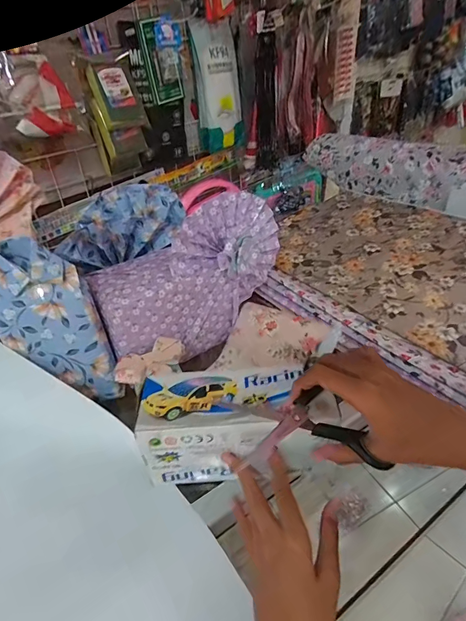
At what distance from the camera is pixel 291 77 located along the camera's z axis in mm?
916

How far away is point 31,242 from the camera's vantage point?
39.4 centimetres

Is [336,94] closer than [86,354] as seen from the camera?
No

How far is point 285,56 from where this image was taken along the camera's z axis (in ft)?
2.87

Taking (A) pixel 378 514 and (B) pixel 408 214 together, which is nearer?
(B) pixel 408 214

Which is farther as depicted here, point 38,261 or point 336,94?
point 336,94

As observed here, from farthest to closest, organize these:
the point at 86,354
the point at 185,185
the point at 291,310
the point at 185,185 → the point at 291,310 → the point at 86,354

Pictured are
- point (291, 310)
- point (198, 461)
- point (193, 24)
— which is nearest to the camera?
point (198, 461)

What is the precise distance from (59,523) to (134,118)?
652mm

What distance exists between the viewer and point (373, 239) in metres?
0.67

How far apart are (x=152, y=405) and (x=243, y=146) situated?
77.2cm

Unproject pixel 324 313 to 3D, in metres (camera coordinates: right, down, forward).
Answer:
(0.131, 0.005, 0.550)

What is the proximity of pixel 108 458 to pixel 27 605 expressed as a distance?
16.6 centimetres

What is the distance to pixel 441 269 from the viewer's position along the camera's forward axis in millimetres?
585

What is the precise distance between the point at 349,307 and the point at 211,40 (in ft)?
2.07

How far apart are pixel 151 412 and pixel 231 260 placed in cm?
21.5

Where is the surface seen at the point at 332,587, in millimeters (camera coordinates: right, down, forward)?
(78, 216, 298)

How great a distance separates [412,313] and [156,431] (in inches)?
14.87

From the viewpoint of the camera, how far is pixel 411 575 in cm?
117.9

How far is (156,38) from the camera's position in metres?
0.68

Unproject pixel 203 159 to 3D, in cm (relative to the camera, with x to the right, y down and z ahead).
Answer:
(-7.1, -36.3, 91.6)

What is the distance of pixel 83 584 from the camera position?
1.442 ft

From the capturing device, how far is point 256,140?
0.94m
